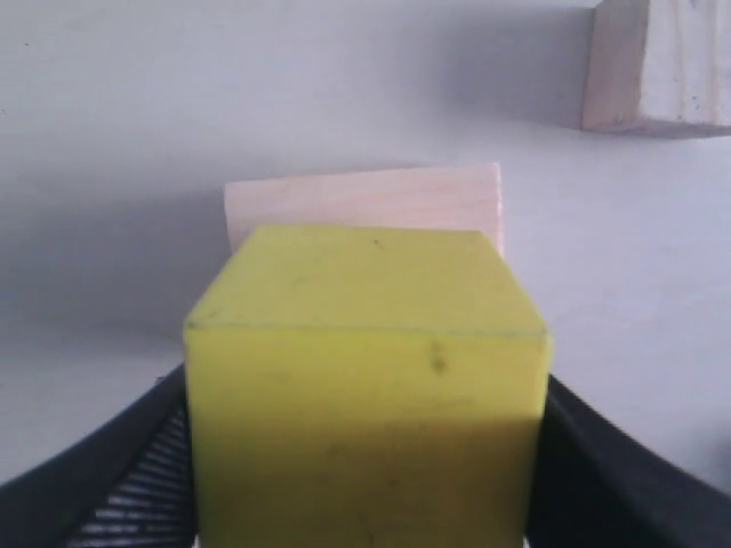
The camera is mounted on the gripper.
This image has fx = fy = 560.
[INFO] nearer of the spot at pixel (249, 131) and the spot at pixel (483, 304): The spot at pixel (483, 304).
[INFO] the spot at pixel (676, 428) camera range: 25.7 centimeters.
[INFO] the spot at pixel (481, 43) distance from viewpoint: 23.5 centimeters.
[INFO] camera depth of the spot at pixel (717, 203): 24.6 centimeters.
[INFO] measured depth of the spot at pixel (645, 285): 24.9 centimeters.
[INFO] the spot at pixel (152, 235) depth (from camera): 24.3 centimeters.
